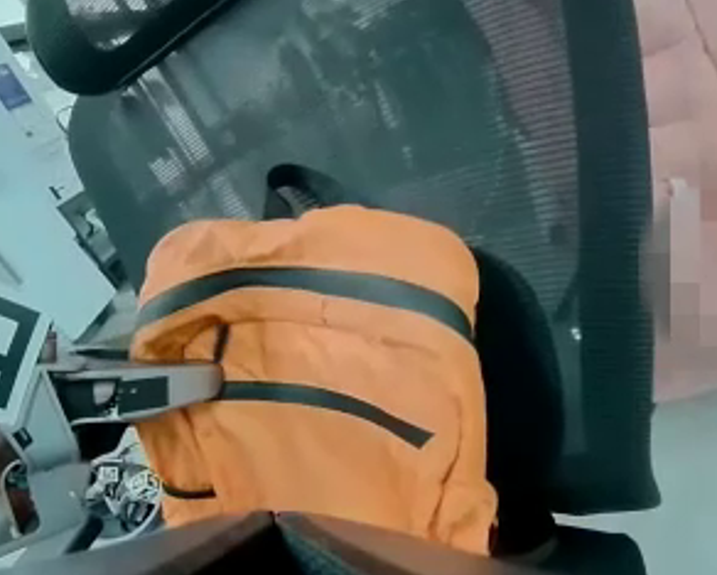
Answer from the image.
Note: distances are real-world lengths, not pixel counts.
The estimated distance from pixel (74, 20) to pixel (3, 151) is 301.8 cm.
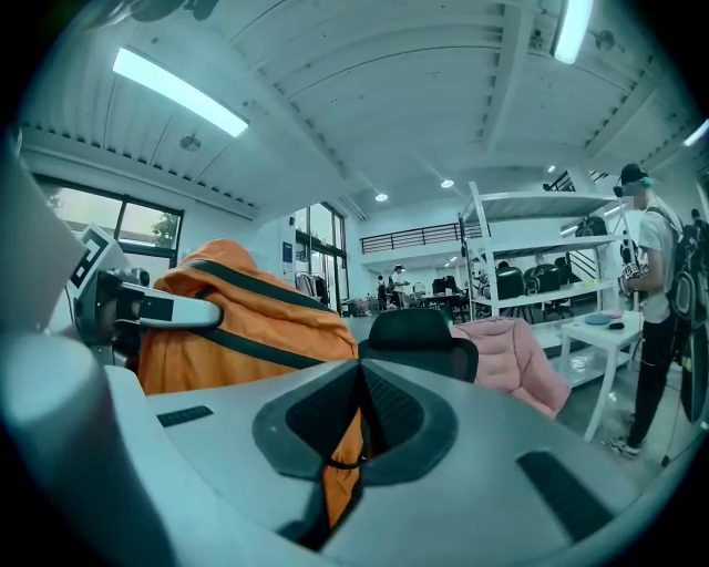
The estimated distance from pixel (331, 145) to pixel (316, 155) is 25.2 cm.
